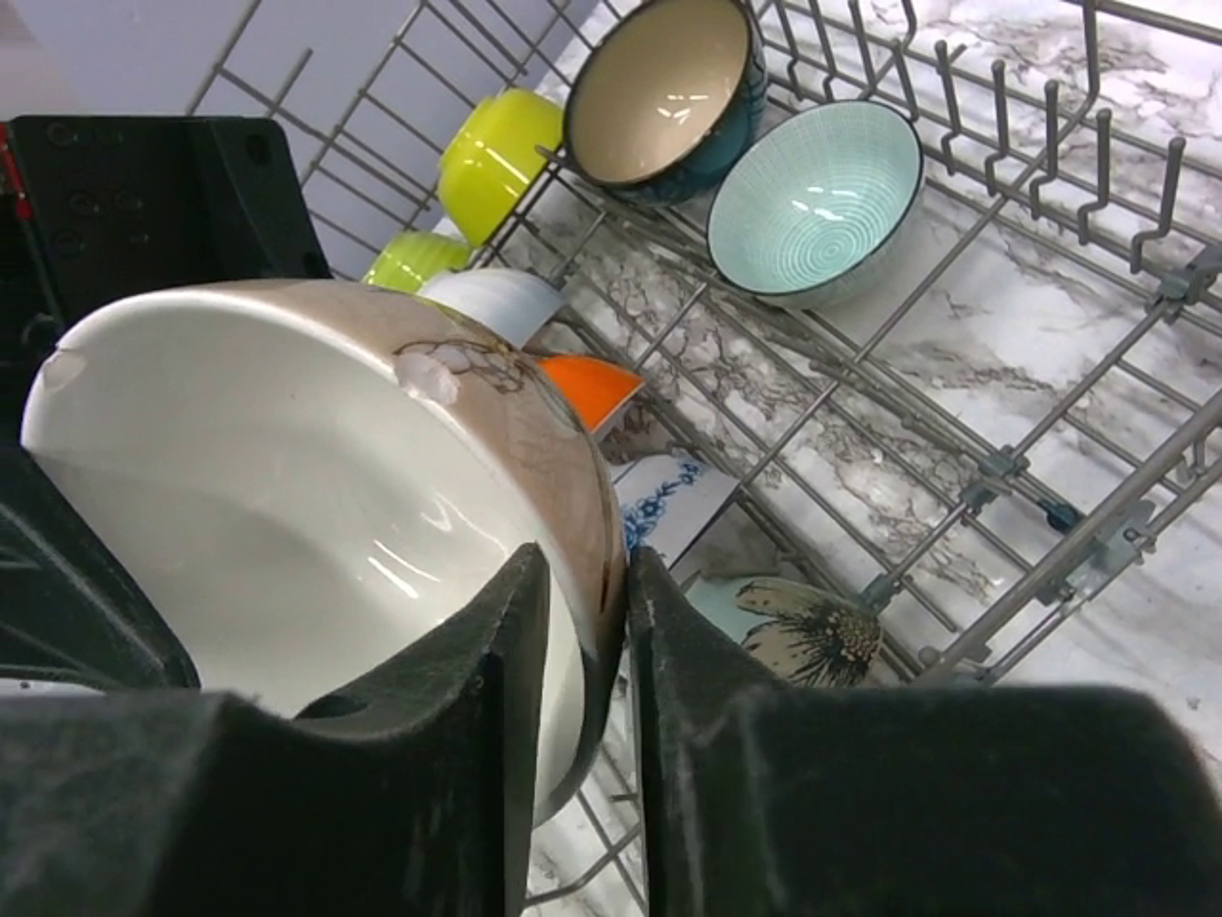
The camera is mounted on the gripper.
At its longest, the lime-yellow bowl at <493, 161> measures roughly 9.8 cm.
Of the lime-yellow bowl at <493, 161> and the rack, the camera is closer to the rack.
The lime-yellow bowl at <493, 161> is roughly 6.0 cm across.
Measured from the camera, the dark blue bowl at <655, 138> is 43.9 cm away.
